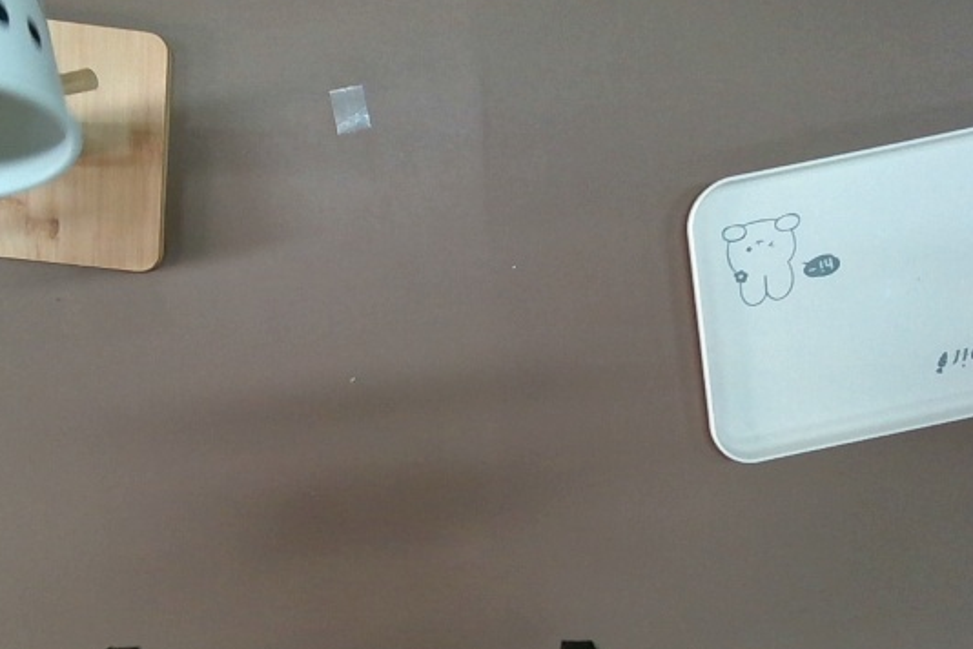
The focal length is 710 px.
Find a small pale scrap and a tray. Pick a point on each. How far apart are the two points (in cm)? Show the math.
Small pale scrap: at (348, 101), depth ≈ 49.3 cm
Tray: at (835, 267), depth ≈ 53.1 cm
Gap in the image plane ≈ 38.2 cm
Depth gap = 53.1 - 49.3 = 3.8 cm
Distance = sqrt(gap in the image plane^2 + depth gap^2) = sqrt(38.2^2 + 3.8^2) = 38.4 cm
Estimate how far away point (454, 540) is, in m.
0.562
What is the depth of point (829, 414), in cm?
55.4
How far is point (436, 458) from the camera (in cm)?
54.8
